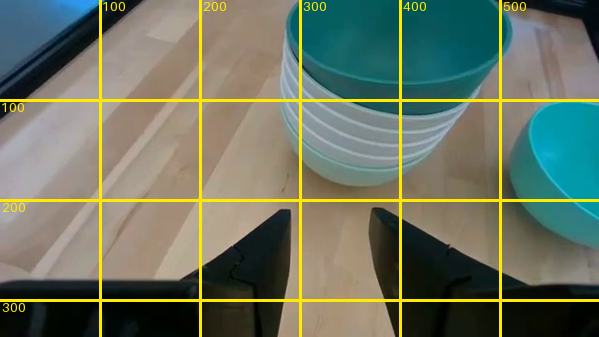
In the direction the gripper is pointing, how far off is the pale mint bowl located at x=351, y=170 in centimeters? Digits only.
14.2

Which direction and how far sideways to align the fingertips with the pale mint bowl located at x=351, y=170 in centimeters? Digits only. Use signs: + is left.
-3.1

